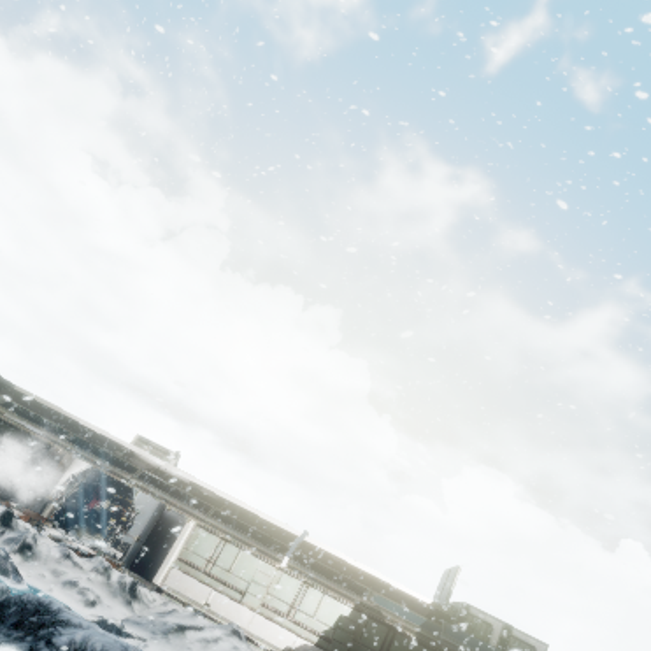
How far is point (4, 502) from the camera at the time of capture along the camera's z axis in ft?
67.1

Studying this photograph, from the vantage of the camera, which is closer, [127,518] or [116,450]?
[116,450]

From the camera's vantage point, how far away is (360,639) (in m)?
19.3

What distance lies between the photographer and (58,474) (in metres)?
21.8

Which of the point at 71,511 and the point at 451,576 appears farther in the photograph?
the point at 71,511

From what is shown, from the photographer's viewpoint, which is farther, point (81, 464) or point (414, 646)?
point (81, 464)

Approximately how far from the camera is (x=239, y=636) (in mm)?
17155

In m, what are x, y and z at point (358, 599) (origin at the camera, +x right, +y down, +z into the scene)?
(1.27, 10.71, 20.47)

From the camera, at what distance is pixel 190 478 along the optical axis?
82.6ft

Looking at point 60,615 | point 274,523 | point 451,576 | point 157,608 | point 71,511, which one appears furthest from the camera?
point 71,511

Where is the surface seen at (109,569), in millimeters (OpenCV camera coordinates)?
(-7082, 8143, 17444)

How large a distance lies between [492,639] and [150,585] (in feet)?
44.3

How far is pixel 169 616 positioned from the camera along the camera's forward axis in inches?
676

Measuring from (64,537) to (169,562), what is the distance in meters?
3.93

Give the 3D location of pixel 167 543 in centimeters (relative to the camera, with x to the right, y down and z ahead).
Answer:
(-619, 870, 2098)

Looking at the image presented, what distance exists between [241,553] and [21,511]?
8.60 m

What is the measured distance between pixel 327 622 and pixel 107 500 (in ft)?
51.6

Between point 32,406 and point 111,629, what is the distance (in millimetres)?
14969

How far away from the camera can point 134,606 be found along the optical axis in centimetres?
1716

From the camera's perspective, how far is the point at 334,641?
19.3 meters

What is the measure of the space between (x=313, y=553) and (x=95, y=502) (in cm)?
1515

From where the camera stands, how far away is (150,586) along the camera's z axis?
19414 millimetres

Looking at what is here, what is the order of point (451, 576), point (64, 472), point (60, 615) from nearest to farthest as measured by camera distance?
point (60, 615)
point (64, 472)
point (451, 576)
